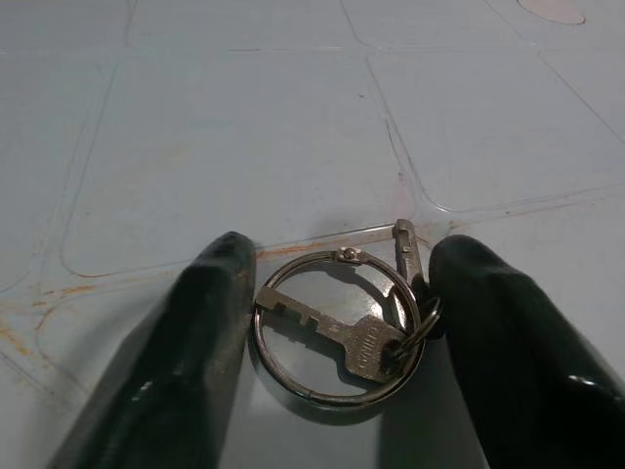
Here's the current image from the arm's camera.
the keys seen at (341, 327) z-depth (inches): 3.9
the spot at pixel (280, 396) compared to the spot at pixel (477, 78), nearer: spot at pixel (280, 396)
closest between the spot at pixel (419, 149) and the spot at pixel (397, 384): spot at pixel (397, 384)
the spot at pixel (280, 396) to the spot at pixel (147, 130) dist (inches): 3.8
